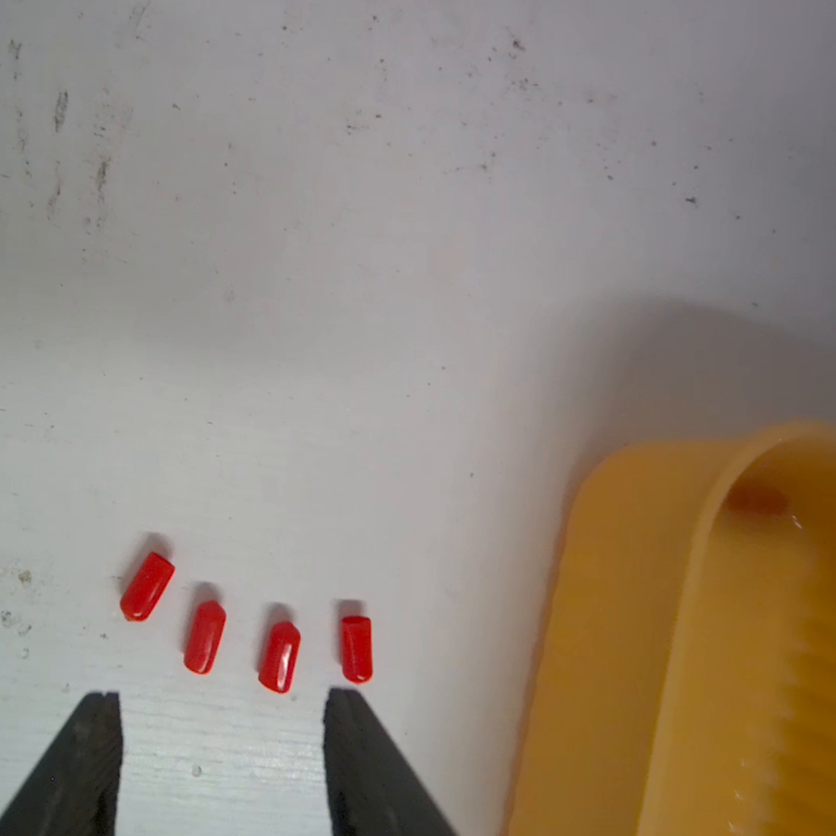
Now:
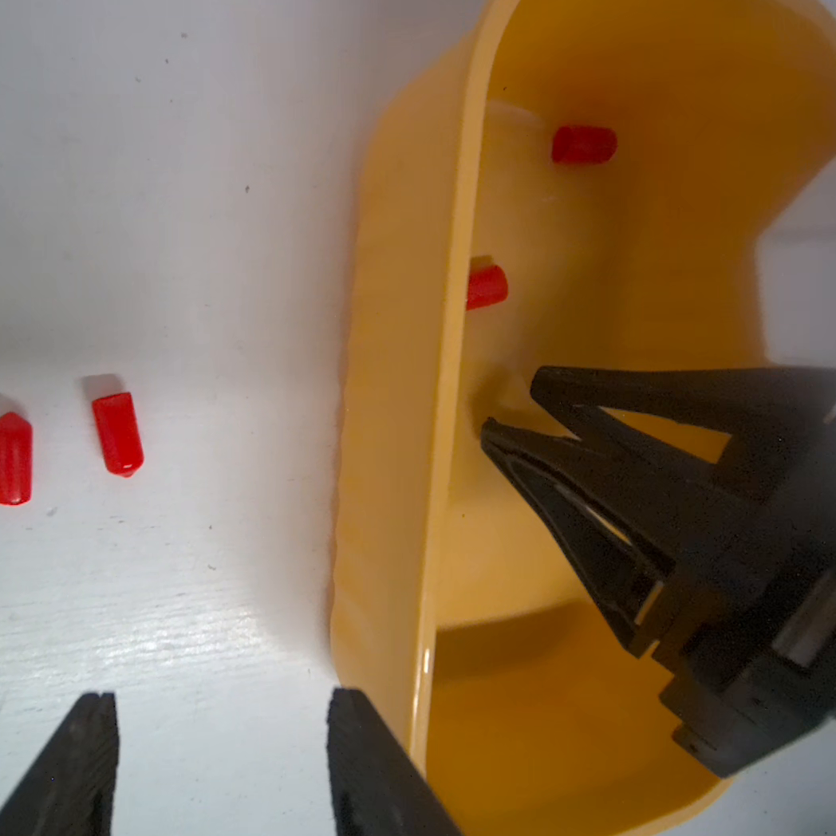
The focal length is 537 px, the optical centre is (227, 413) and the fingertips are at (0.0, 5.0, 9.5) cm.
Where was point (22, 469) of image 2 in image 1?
[289, 665]
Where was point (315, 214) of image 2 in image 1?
[521, 499]
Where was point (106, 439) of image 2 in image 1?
[349, 652]
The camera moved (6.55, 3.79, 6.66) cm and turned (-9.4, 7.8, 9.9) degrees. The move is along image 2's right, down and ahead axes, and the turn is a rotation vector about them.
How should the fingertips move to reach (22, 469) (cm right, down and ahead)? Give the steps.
Same point in image 1: (289, 665)
Lens distortion: small
Without the rotation = (289, 665) rotated by (9.4, -7.8, -9.9) degrees = (247, 556)
Shift in x = 247 - 22 = 225 px
Pixels from centre = 247 - 227 = 20 px
Depth = (focal length * move right - pixels from centre * move ahead) / shift = (537 * 6.55 - 20 * 6.66) / 225 = (3517.35 - 133.2) / 225 = 3384.15 / 225 = 15.0 cm
Right of the camera = (x - centre x) * depth / focal length = (22 - 227) * 15.0 / 537 = -5.7 cm
Down from the camera = (y - centre y) * depth / focal length = (469 - 413) * 15.0 / 537 = 1.6 cm
Offset = (right, down, depth) - fingertips = (-5.7, 1.6, 15.0) - (0.0, 5.0, 9.5) = (-5.7, -3.4, 5.5) cm
Between the fingers? no
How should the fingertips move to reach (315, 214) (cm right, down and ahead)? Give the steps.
Same point in image 1: (521, 499)
Lens distortion: small, but non-square pixels can throw off triangulation
Depth ≈ 18.0 cm
Right of the camera ≈ 3.0 cm
Down from the camera ≈ -6.2 cm
Offset = (right, down, depth) - fingertips = (3.0, -6.2, 18.0) - (0.0, 5.0, 9.5) = (3.0, -11.2, 8.5) cm
Between the fingers? no
